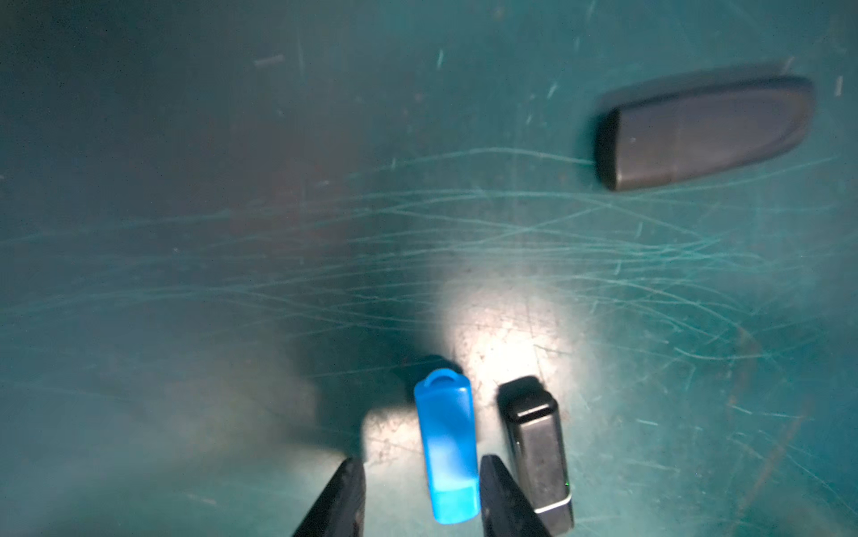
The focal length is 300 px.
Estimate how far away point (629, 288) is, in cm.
9.2
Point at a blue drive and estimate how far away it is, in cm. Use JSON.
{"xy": [442, 392], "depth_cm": 8.6}
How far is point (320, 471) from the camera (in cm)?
10.1
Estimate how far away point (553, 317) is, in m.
0.09
